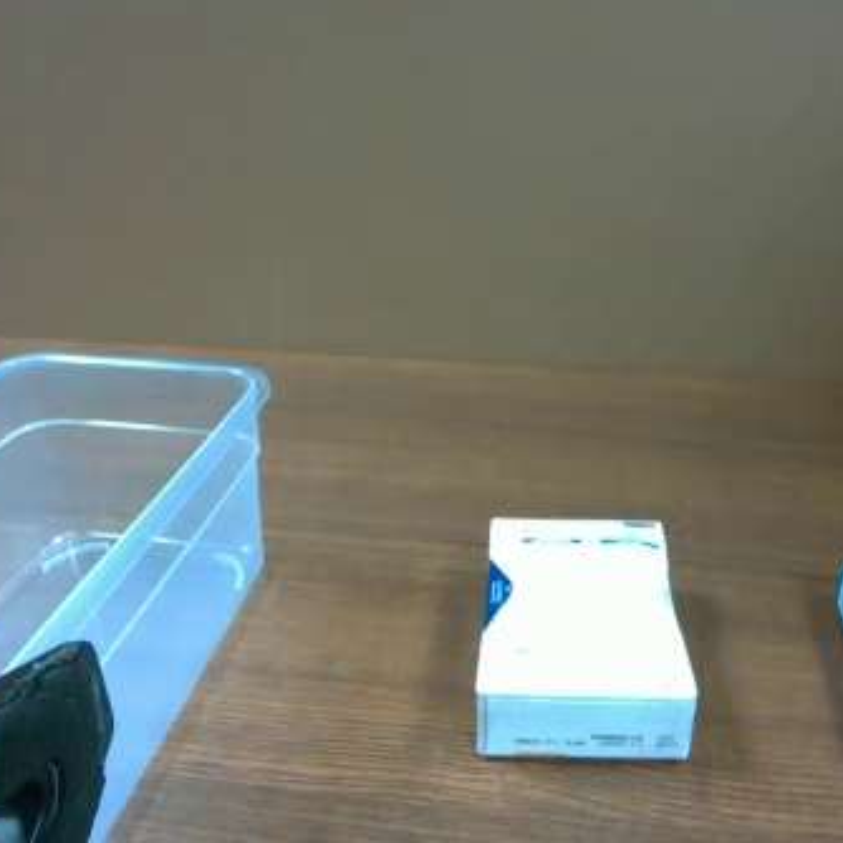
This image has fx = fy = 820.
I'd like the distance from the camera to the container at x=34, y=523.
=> 39.5 cm
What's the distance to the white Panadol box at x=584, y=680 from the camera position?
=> 29.3 cm
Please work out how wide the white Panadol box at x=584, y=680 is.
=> 7.6 cm
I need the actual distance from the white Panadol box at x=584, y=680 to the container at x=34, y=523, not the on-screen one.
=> 28.1 cm
